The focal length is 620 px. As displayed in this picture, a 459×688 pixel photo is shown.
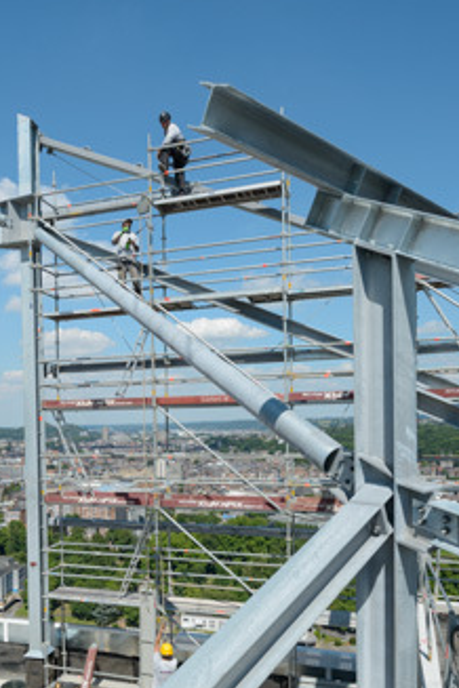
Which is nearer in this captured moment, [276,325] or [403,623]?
[403,623]

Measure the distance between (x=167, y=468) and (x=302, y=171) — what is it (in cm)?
921

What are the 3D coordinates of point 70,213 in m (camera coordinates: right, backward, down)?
(-3.14, -12.29, -2.50)

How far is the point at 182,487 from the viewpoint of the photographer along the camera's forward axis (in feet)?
41.7

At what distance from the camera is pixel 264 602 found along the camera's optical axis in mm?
2843

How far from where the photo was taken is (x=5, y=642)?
1152 centimetres

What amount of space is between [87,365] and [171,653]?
600cm

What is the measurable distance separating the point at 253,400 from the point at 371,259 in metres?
1.71

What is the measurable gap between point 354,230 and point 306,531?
28.3 ft

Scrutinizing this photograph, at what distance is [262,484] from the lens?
11249 mm

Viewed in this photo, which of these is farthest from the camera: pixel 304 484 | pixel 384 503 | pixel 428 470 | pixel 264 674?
pixel 428 470

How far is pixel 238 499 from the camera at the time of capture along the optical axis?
1119 cm

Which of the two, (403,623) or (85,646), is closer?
(403,623)

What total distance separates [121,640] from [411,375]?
9.66 meters

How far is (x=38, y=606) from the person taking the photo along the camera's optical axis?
36.6 feet

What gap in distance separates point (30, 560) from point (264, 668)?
391 inches

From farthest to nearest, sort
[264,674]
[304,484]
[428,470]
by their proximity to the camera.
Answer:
[428,470] → [304,484] → [264,674]

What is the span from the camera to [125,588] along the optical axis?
36.7ft

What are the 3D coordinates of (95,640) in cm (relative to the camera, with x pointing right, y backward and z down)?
(-262, -1130, 586)

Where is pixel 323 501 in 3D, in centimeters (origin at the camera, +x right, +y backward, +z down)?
(166, -1095, 284)

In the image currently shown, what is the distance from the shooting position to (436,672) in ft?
20.7

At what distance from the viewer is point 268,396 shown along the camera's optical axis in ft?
17.0

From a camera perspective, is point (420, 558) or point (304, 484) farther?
point (304, 484)
